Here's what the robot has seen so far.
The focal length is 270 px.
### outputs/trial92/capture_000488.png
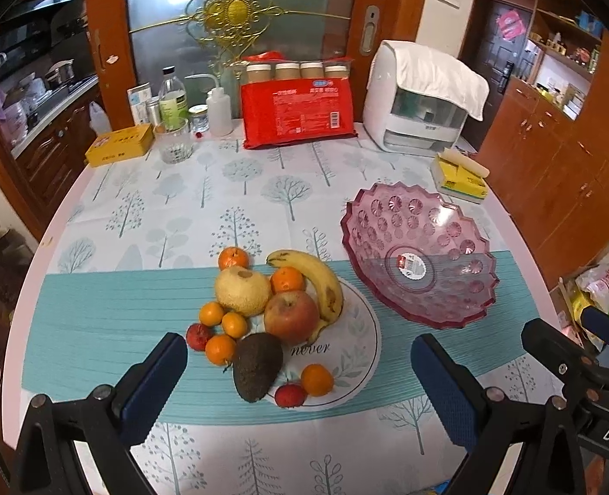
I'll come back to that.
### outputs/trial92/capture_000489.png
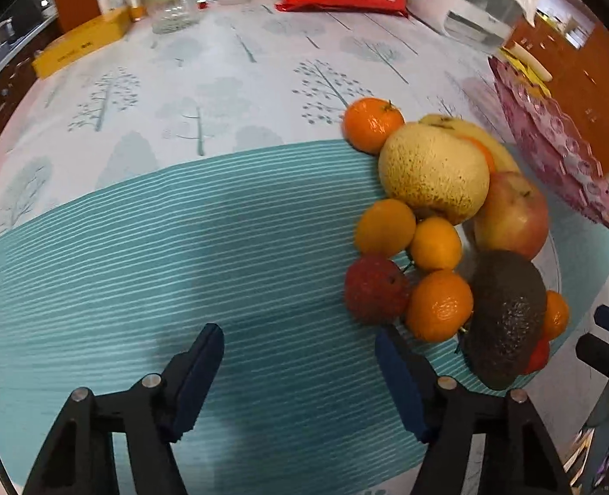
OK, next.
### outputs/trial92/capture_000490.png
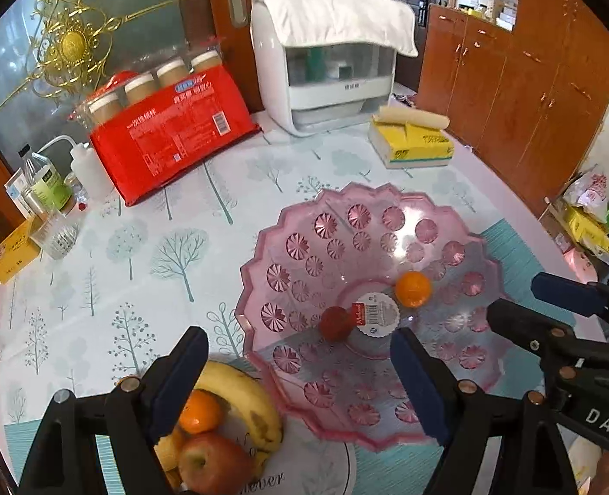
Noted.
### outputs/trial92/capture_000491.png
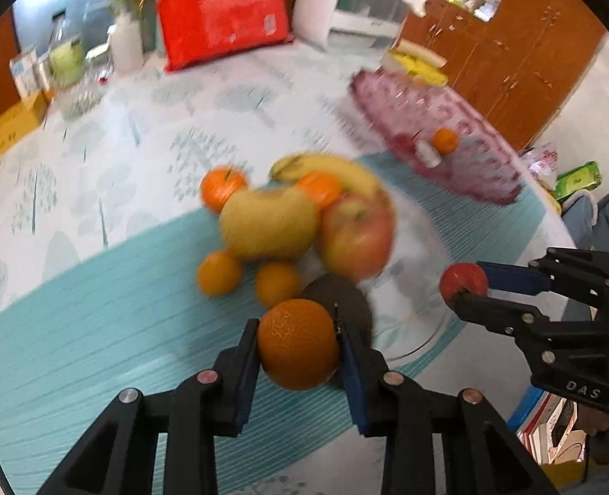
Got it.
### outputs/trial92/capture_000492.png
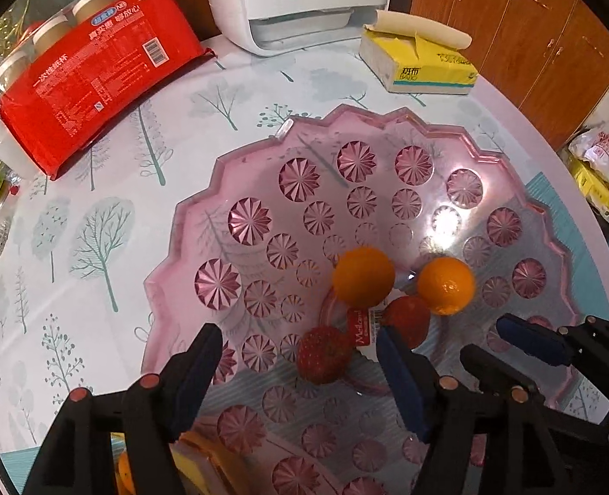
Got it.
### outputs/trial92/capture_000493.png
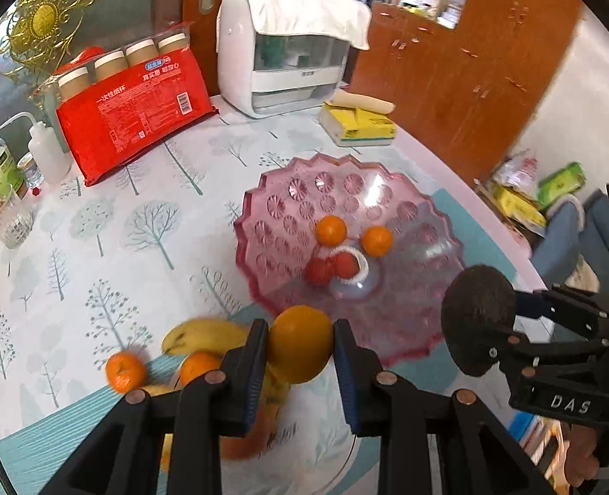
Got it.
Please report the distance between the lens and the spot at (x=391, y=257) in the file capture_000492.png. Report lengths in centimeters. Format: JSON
{"answer_cm": 19.2}

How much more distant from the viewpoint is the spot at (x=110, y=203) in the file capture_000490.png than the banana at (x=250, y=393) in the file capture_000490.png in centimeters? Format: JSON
{"answer_cm": 20.7}

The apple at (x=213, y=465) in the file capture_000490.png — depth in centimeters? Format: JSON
{"answer_cm": 15.2}

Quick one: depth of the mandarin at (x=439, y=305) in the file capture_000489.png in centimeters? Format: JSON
{"answer_cm": 11.6}

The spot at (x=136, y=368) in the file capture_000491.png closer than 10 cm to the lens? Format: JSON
{"answer": false}

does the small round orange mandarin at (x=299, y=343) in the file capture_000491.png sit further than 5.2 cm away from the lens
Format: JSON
{"answer": true}

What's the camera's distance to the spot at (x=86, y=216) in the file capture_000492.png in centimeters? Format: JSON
{"answer_cm": 21.8}

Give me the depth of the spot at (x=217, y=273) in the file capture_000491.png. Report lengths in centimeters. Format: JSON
{"answer_cm": 18.2}

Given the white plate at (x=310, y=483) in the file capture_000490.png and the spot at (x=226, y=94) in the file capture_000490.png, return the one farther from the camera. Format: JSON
{"answer": "spot at (x=226, y=94) in the file capture_000490.png"}

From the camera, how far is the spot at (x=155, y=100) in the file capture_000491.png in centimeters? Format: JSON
{"answer_cm": 31.2}

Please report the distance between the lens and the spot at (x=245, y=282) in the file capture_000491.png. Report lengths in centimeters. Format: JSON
{"answer_cm": 21.2}

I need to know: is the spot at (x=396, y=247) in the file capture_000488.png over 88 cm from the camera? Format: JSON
{"answer": false}

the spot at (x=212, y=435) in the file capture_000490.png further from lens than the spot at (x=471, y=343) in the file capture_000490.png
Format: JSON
{"answer": false}

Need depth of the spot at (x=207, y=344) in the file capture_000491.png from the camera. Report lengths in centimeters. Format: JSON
{"answer_cm": 18.2}

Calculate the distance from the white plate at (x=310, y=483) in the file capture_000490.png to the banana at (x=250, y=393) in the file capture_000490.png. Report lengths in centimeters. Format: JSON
{"answer_cm": 11.4}

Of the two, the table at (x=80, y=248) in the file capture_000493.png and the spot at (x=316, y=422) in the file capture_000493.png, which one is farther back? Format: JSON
{"answer": "table at (x=80, y=248) in the file capture_000493.png"}

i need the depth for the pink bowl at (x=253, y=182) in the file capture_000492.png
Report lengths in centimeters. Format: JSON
{"answer_cm": 15.8}

